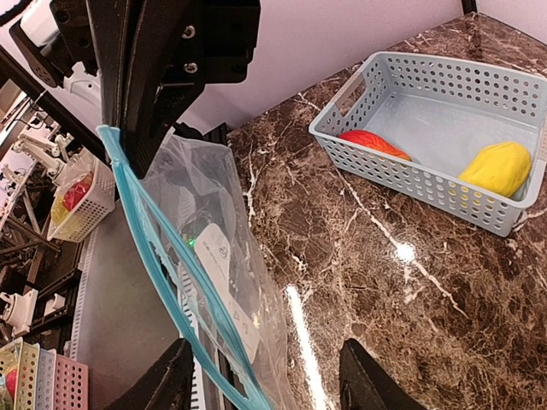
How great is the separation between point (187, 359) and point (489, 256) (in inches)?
12.52

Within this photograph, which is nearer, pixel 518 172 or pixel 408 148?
pixel 518 172

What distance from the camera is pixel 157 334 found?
0.425 metres

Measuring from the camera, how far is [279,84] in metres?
0.638

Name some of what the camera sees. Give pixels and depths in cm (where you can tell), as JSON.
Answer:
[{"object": "lemon", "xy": [496, 167], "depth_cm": 24.3}, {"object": "bag", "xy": [214, 222]}, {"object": "basket", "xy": [427, 175], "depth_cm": 27.1}]

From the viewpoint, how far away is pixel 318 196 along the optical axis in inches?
16.71

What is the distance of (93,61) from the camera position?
0.133 metres

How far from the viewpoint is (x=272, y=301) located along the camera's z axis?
35.4 cm

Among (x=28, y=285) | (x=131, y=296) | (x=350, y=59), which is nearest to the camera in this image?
(x=131, y=296)

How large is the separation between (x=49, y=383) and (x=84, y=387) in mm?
79

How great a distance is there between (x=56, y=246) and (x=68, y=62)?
3406 millimetres

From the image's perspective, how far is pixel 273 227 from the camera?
1.423 ft

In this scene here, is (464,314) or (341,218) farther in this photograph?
(341,218)

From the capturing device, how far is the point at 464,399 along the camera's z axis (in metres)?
0.191

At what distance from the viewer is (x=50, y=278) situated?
253.2cm

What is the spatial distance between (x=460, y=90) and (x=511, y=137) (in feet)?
0.350

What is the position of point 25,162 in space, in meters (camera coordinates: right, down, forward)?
(-2.965, -0.531, 2.750)

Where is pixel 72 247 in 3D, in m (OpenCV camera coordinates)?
(-2.029, 0.437, 2.602)
